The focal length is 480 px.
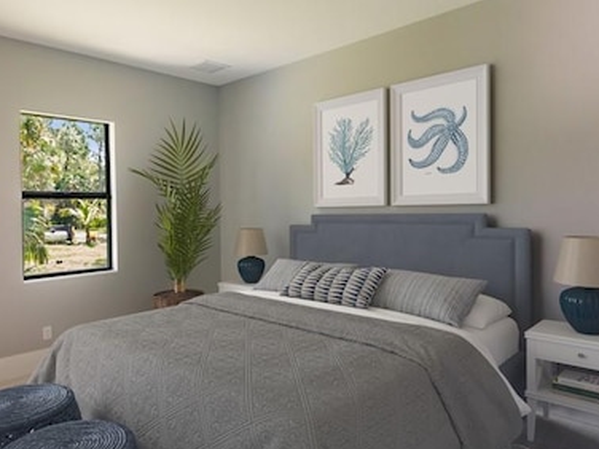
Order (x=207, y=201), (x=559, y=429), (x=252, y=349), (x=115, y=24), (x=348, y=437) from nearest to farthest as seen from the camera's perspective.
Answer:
(x=348, y=437), (x=252, y=349), (x=559, y=429), (x=115, y=24), (x=207, y=201)

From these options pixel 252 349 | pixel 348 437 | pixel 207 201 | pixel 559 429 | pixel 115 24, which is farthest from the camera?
pixel 207 201

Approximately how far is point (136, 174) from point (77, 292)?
1.18 meters

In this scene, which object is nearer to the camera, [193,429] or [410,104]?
[193,429]

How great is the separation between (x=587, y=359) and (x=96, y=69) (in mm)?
4153

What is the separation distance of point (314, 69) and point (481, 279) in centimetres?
226

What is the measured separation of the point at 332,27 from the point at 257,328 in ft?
7.57

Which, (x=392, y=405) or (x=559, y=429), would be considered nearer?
(x=392, y=405)

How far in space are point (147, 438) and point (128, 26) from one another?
9.33 feet

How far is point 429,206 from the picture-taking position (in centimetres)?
347

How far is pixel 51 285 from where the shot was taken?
391 cm

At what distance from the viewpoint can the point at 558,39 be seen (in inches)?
114

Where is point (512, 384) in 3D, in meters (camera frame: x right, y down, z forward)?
(1.25, 0.94, 2.90)

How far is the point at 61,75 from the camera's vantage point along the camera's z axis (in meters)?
3.88

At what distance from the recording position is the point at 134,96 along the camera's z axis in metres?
4.39

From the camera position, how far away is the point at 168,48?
12.8 ft

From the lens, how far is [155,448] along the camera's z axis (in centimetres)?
179

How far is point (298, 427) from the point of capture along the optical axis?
1541 millimetres

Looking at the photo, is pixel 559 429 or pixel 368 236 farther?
pixel 368 236

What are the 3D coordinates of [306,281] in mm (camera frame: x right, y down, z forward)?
(43, 387, 3305)

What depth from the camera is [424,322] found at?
2707mm

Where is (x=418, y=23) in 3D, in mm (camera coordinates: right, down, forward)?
(857, -1468, 3482)

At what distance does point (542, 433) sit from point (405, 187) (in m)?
1.75
